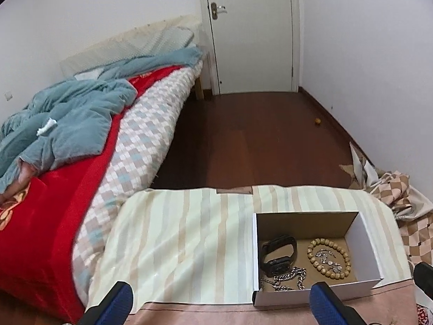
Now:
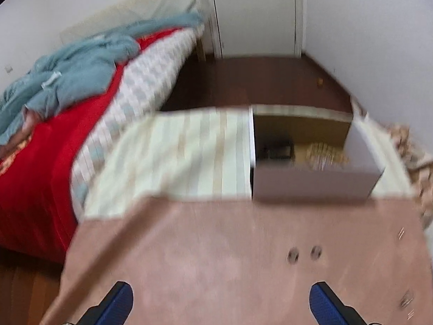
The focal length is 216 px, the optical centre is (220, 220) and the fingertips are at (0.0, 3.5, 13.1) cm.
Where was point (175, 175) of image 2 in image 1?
[178, 282]
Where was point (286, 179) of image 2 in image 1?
[287, 294]
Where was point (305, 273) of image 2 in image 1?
out of view
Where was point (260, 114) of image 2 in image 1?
[264, 212]
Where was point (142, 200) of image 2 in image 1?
[146, 306]
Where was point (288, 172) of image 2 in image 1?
[289, 291]
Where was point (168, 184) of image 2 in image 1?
[171, 293]
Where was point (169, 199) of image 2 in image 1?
[173, 307]
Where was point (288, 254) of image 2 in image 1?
out of view
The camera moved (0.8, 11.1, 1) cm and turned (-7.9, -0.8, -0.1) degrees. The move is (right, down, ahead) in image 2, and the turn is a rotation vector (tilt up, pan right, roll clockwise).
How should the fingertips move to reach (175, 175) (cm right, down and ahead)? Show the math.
Same point in image 1: (178, 282)
Lens distortion: small
Without the rotation = (178, 282) rotated by (7.9, 0.8, 0.1) degrees = (182, 251)
Shift in y = 251 - 175 = 76 px
Pixels from centre = 251 - 220 = 31 px
Depth = (focal length · move down - pixels from centre · move ahead) / shift = (216 · 11.1 - 31 · 1) / 76 = (2397.6 - 31) / 76 = 2366.6 / 76 = 31.1 cm
Right of the camera = (x - centre x) · depth / focal length = (175 - 220) · 31.1 / 216 = -6.5 cm
Down from the camera = (y - centre y) · depth / focal length = (175 - 220) · 31.1 / 216 = -6.5 cm
From the fingertips = (right, down, depth) - fingertips = (-6.5, -6.5, 31.1) - (0.0, 3.5, 13.1) = (-6.5, -10.0, 18.0) cm
If I closed now, would that point be between the fingertips? no
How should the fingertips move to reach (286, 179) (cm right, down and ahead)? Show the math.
Same point in image 1: (287, 294)
Lens distortion: too large to triangulate
Depth by eye ≈ 24.8 cm
Right of the camera ≈ 8.0 cm
Down from the camera ≈ -4.9 cm
From the fingertips = (right, down, depth) - fingertips = (8.0, -4.9, 24.8) - (0.0, 3.5, 13.1) = (8.0, -8.4, 11.7) cm
If I closed now, would that point be between the fingertips? no
